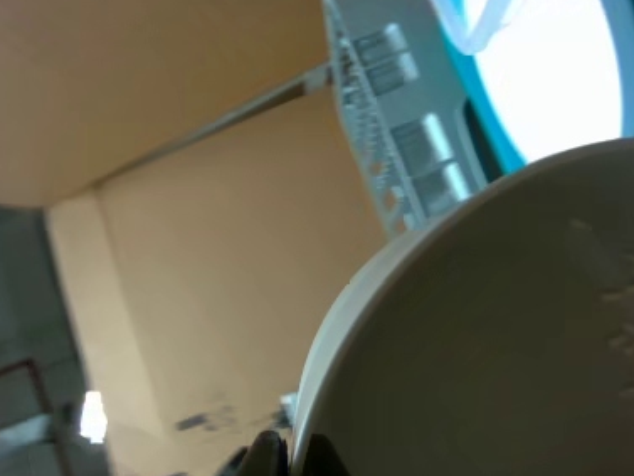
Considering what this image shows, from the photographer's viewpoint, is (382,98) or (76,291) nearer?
(382,98)

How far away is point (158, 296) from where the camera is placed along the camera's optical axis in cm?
116.2

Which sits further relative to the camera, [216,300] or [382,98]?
[216,300]

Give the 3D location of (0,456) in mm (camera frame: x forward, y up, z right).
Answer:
(2444, -1031, -1492)

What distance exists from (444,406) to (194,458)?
3.767ft

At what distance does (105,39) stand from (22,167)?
335 millimetres

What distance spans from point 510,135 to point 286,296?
2.571 ft

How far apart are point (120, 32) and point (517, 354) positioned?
2.215ft

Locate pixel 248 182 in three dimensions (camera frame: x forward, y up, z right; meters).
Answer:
(1.174, 0.118, -0.150)

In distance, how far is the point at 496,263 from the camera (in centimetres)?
11.9

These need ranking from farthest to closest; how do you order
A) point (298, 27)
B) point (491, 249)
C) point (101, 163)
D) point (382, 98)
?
1. point (101, 163)
2. point (298, 27)
3. point (382, 98)
4. point (491, 249)

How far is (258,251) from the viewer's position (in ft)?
3.817

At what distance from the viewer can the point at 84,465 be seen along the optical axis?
265.5cm

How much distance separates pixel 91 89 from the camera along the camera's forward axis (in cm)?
75.5

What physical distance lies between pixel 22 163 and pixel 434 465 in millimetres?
917

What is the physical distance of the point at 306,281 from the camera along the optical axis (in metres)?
1.156

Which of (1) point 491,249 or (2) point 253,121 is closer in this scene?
(1) point 491,249

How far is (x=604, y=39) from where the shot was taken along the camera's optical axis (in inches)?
11.08

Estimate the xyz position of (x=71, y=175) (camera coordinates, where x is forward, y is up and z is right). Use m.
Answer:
(0.982, 0.114, -0.450)

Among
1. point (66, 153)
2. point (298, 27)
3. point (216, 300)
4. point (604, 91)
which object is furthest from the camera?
point (216, 300)

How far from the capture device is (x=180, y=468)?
3.757 ft

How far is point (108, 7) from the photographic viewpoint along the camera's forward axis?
618mm

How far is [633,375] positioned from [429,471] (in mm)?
54
